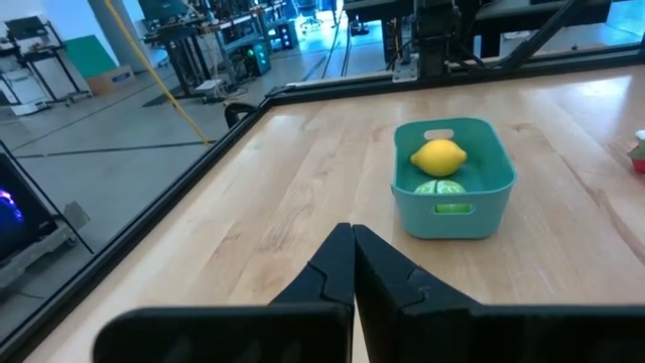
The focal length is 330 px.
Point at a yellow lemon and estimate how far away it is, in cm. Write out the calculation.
Location: (439, 156)
Opposite edges: (426, 172), (453, 141)
Span in pixels = √((453 − 426)² + (172 − 141)²) = 41 px
Real span ≈ 4.4 cm
Distance = focal length × real span ÷ span in pixels = 330 × 4.4 ÷ 41 = 35.4 cm
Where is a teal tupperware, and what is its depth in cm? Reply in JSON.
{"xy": [485, 174], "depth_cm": 34.7}
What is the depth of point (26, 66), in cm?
449.6
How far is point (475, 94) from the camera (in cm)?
58.6
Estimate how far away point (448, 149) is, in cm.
35.7
